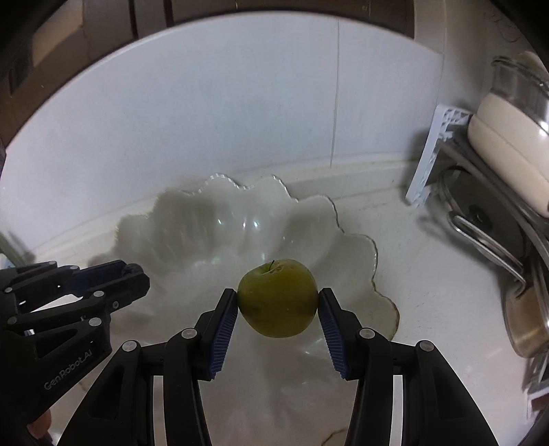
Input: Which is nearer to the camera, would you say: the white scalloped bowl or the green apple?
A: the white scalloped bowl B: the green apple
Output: B
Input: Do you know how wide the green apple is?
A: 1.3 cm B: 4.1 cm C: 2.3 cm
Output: B
